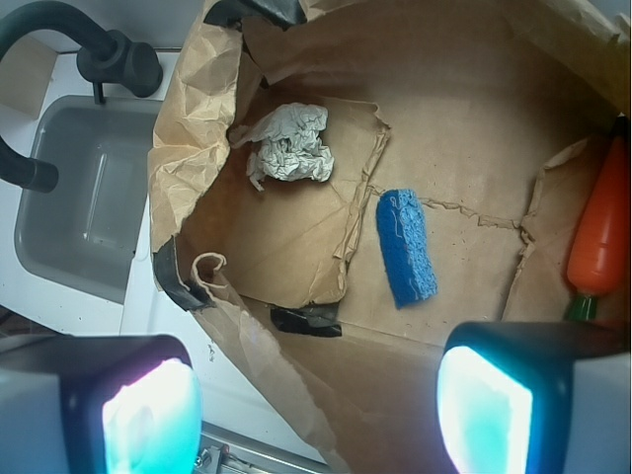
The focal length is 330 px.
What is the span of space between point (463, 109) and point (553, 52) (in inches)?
2.33

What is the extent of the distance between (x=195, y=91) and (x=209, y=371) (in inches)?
7.63

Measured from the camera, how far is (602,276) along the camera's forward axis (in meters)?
0.168

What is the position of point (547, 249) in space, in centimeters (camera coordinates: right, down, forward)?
(15.2, 0.5, 19.2)

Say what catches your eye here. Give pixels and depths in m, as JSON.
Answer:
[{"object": "orange carrot", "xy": [602, 232], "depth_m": 0.170}, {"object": "blue sponge", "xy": [405, 246], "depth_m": 0.190}, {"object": "paper bag", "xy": [189, 118], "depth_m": 0.135}, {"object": "crumpled paper ball", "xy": [288, 143], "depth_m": 0.208}]

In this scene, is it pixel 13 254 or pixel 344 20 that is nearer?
pixel 344 20

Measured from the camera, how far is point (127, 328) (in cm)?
25.7

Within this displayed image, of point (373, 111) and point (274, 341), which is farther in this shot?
point (373, 111)

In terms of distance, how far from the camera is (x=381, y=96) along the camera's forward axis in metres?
0.218

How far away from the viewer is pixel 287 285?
22.9cm

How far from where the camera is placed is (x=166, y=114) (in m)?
0.142

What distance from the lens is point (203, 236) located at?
22.0 cm

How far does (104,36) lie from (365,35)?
0.649 feet

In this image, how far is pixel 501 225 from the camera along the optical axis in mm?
202

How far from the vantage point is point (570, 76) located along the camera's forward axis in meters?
0.169

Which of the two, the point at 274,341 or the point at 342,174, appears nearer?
the point at 274,341

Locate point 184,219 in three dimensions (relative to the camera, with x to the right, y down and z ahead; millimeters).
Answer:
(-42, -8, 118)

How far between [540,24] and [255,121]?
16.9 cm
